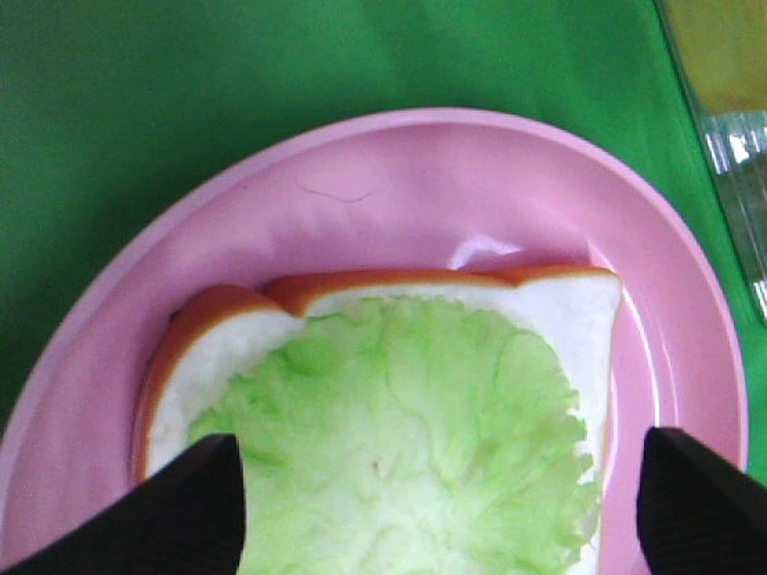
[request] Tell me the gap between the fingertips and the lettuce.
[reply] 5.2 centimeters.
